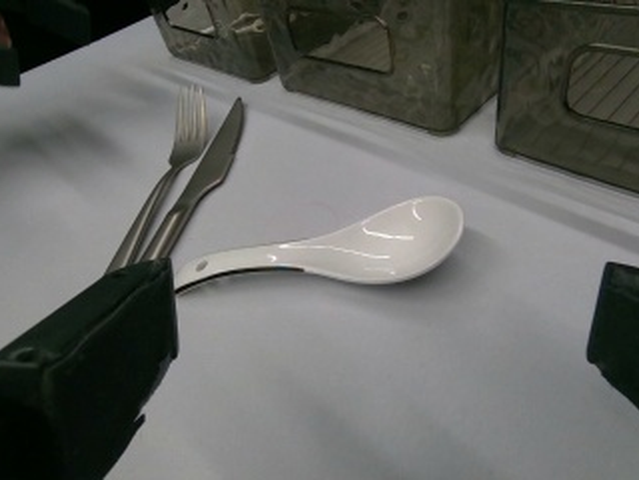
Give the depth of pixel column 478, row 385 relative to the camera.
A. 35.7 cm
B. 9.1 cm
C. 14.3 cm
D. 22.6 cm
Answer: C. 14.3 cm
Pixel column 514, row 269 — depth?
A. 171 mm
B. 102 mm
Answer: A. 171 mm
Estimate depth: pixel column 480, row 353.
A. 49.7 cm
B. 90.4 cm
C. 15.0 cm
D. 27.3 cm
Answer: C. 15.0 cm
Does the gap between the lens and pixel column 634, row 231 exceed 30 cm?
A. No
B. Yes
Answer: A. No
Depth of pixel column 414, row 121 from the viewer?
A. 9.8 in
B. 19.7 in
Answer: A. 9.8 in
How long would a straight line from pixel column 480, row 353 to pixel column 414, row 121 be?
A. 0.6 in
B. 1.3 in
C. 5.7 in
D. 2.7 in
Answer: C. 5.7 in
